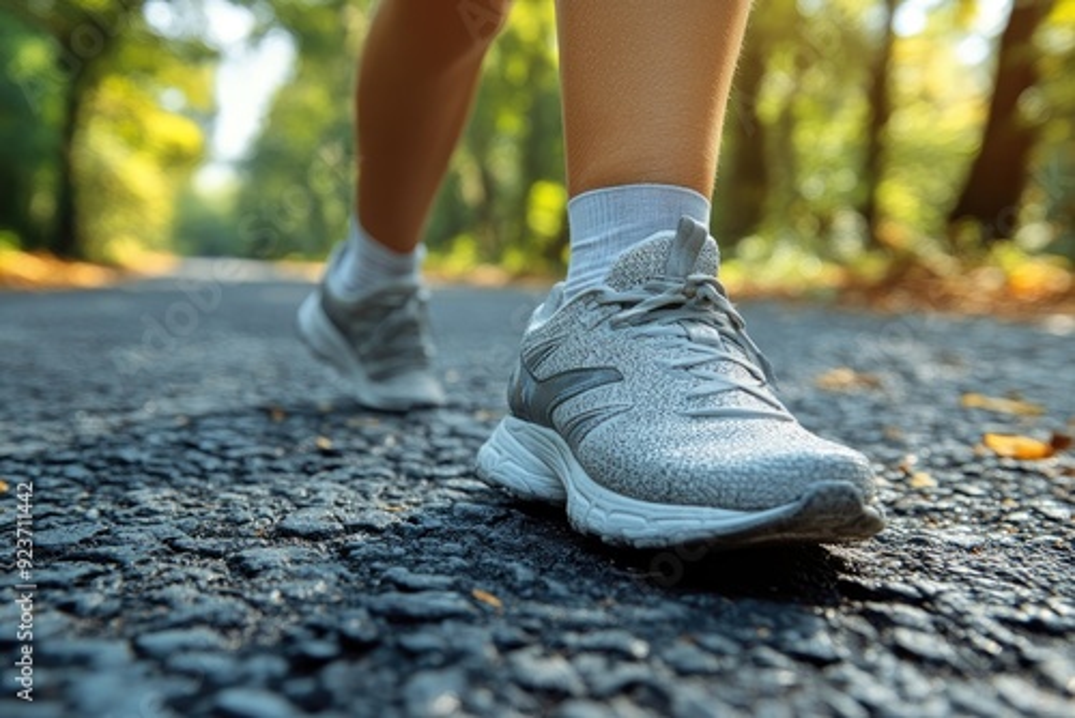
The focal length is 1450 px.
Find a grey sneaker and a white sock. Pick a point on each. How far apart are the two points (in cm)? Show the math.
Grey sneaker: at (667, 418), depth ≈ 72.3 cm
White sock: at (622, 226), depth ≈ 76.6 cm
Offset in the image plane ≈ 10.2 cm
Depth offset = 76.6 − 72.3 = 4.3 cm
Straight-line distance = √(offset in the image plane² + depth offset²) = √(10.2² + 4.3²) = 11.1 cm
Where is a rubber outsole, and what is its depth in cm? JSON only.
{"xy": [663, 521], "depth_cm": 68.2}
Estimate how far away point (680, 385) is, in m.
0.73
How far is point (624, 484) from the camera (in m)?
0.71
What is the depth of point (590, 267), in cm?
78.8
